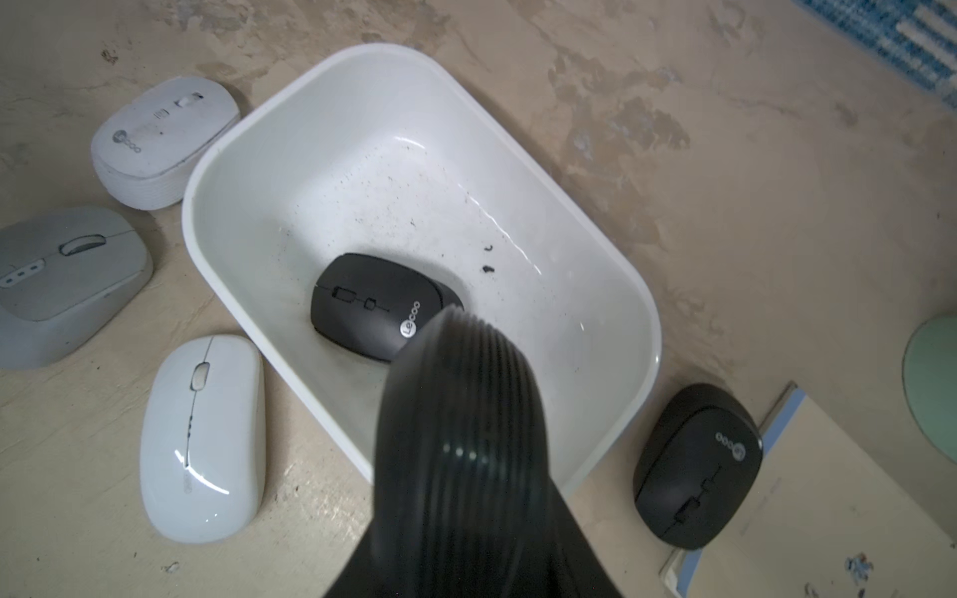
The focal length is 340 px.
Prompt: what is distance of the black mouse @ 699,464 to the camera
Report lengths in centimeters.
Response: 20.6 cm from the camera.

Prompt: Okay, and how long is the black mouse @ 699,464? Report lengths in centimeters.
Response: I'd guess 9.6 cm.

